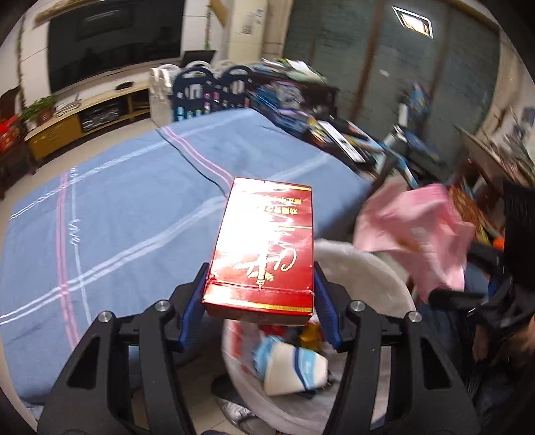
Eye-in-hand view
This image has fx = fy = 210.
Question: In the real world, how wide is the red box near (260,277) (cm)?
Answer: Close to 5.4 cm.

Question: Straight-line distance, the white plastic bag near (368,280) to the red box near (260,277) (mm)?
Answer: 284 mm

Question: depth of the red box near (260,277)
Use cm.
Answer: Its depth is about 10.1 cm.

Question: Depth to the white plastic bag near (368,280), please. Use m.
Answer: The depth is 0.302 m.

